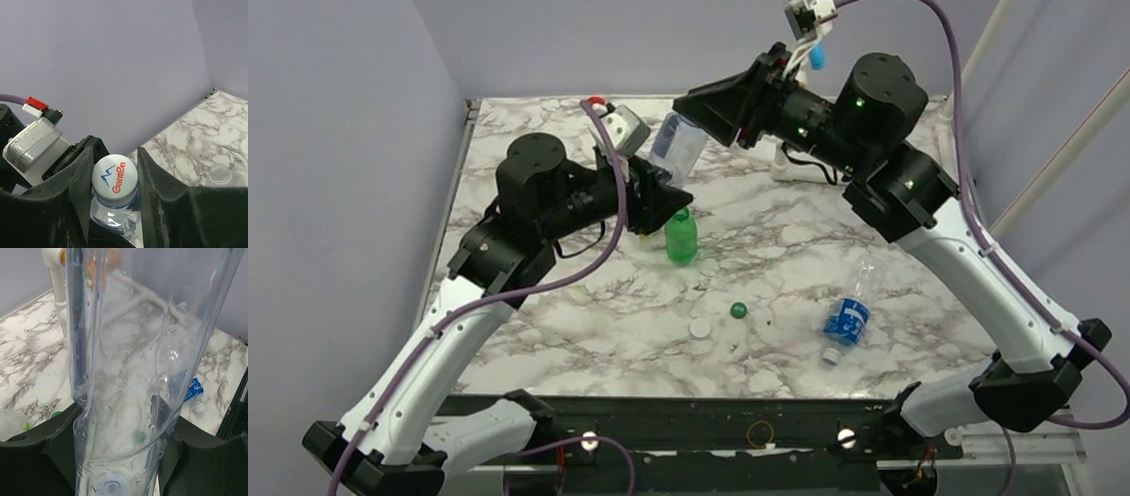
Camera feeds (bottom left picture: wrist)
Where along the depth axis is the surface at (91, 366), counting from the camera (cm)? About 8.5 cm from the camera.
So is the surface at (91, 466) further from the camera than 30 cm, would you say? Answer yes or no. no
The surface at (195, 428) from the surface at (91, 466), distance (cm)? roughly 5.7 cm
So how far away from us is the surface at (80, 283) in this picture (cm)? 7.1 cm.
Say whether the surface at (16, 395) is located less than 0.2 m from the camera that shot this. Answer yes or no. no
